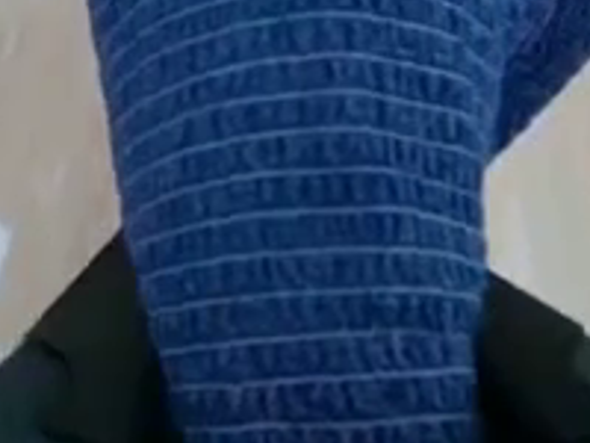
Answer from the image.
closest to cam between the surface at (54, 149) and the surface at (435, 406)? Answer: surface at (435, 406)
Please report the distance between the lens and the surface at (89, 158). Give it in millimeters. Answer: 296
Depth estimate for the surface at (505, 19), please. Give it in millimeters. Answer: 87
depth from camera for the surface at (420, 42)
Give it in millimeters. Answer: 76
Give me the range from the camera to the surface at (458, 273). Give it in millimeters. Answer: 77
